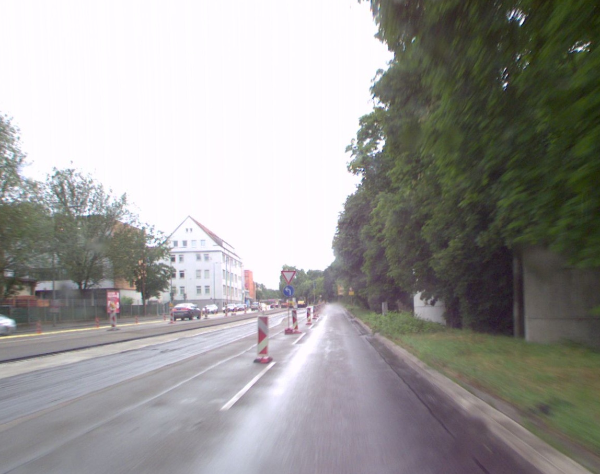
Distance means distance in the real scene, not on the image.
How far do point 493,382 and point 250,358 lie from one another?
8.05 metres

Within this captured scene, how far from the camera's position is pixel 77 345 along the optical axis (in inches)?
739

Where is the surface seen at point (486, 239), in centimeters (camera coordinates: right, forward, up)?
(551, 1468, -8)

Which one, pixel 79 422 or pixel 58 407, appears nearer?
pixel 79 422

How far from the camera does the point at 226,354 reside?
15315 mm

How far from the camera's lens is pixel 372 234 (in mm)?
41070

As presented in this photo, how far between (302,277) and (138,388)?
17868 mm

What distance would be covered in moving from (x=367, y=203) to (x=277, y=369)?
36532mm

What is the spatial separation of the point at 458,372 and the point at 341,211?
1804 inches

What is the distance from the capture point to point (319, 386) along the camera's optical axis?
9.03 meters

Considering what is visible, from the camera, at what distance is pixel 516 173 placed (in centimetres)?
931

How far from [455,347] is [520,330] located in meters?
8.10

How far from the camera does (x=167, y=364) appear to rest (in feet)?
42.6

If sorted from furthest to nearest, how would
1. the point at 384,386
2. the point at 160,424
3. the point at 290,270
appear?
1. the point at 290,270
2. the point at 384,386
3. the point at 160,424

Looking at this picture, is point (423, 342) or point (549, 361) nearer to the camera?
point (549, 361)

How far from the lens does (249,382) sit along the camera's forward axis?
963 centimetres

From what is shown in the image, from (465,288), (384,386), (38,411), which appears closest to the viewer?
(38,411)

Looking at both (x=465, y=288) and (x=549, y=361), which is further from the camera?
(x=465, y=288)

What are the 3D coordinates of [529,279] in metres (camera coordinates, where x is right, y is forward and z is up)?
(7.65, 16.31, -1.38)

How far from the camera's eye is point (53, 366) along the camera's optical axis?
13521 millimetres

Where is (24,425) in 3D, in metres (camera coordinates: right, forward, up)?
(-3.58, 6.59, -2.43)

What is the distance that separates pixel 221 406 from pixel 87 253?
48.4 m

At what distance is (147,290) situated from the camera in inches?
2941
